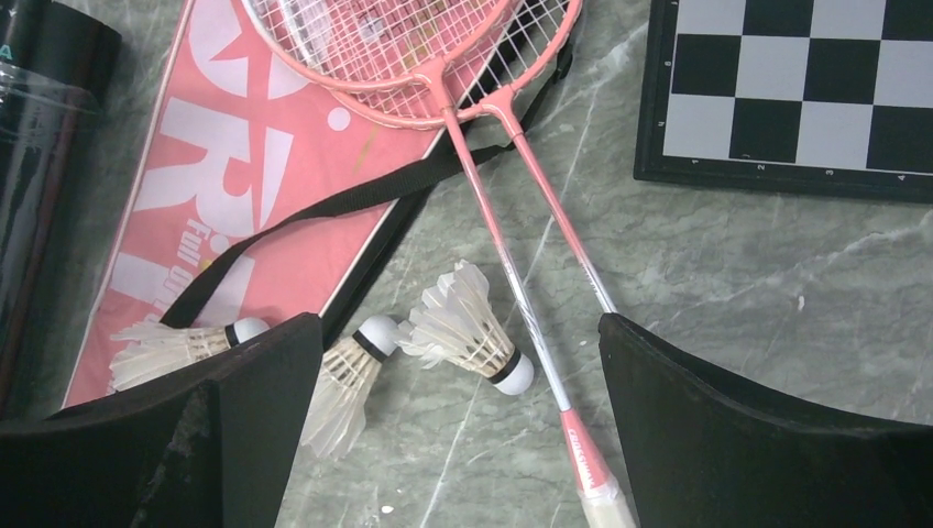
Q1. Side offset from my fingertips to the black strap seen at (432,169)?
A1. 0.021 m to the left

Q2. Side offset from my fingertips to the shuttlecock seen at (451,332)?
A2. 0.007 m to the left

Q3. From the tips of the fingers, how far forward along the approach axis is the shuttlecock seen at (451,332)?
A3. 0.057 m

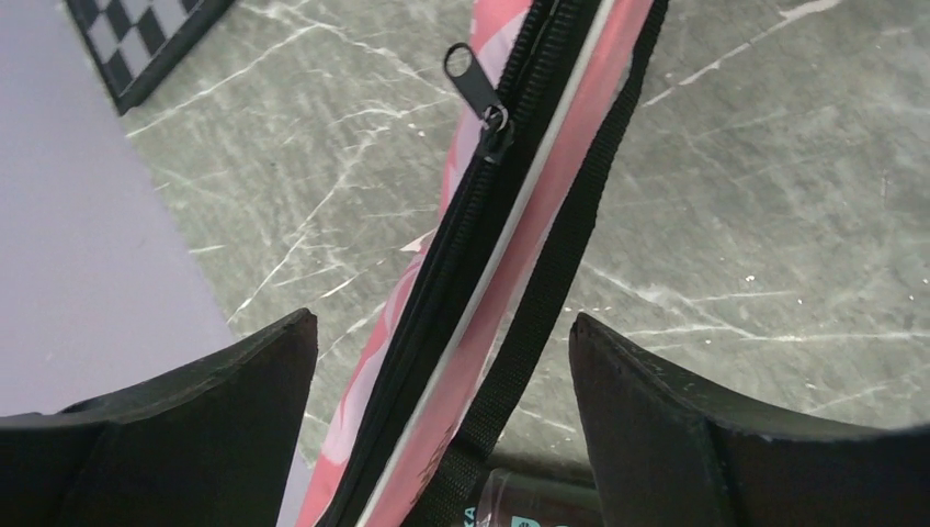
Q4. Side offset from my fingertips to the bag seen at (541,112)?
A4. 0.023 m to the right

Q5. From the tips of the fingers, how far forward along the approach axis is the bag seen at (541,112)?
A5. 0.012 m

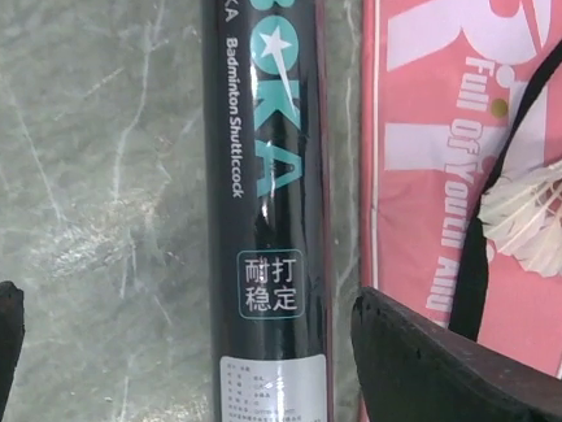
Q6. Side offset from my fingertips to the shuttlecock seen at (545,211)?
A6. 0.191 m to the right

Q7. From the tips of the fingers, how far forward along the approach axis is the shuttlecock seen at (545,211)?
A7. 0.123 m

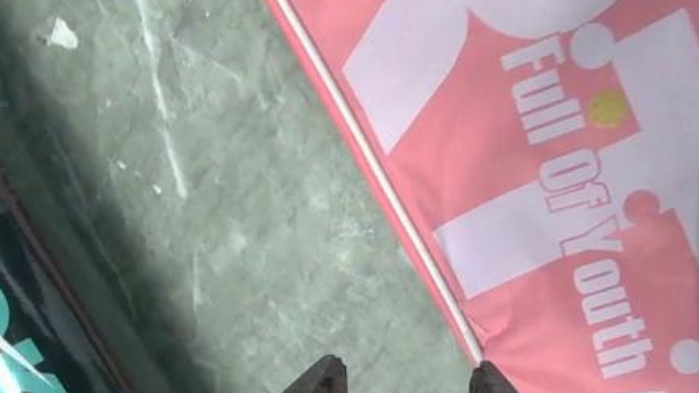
Q8. Side offset from my fingertips to the pink bag seen at (525,34)?
A8. 0.032 m to the right

Q9. From the tips of the fingers, how far forward along the approach axis is the pink bag seen at (525,34)?
A9. 0.110 m

